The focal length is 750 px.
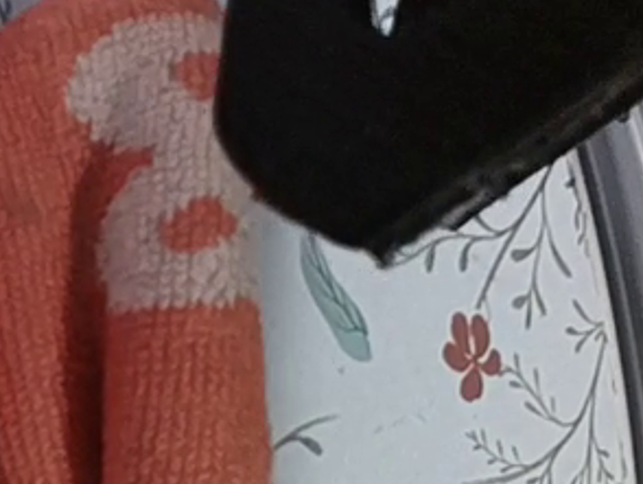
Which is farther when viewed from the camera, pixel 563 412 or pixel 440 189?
pixel 563 412

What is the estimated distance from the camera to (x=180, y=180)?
83mm

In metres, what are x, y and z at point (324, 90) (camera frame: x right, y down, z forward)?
(0.000, -0.010, 0.051)

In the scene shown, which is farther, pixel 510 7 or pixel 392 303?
pixel 392 303

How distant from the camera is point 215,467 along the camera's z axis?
0.078m

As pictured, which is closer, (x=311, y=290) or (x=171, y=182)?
(x=171, y=182)

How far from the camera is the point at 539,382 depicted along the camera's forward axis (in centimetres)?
16.9

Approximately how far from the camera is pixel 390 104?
0.049 metres

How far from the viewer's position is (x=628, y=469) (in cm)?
18.2

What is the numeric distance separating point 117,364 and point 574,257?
5.79 inches

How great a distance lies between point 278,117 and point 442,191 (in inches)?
0.50

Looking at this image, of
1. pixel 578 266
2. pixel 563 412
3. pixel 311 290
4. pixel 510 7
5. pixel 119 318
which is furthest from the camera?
pixel 578 266

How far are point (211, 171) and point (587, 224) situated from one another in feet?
0.486

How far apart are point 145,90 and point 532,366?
0.388 feet

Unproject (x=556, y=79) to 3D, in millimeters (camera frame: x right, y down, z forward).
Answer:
(15, -10, 45)

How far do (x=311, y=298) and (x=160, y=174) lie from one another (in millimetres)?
59

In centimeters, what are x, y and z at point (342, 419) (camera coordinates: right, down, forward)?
(0.4, 3.2, 13.1)

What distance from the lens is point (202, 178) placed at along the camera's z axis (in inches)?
3.31

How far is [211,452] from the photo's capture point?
0.255 ft

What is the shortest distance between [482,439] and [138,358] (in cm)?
9.5

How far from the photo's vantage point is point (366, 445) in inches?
5.22

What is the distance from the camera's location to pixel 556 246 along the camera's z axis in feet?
0.626

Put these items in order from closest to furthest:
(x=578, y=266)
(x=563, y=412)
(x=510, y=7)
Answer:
1. (x=510, y=7)
2. (x=563, y=412)
3. (x=578, y=266)
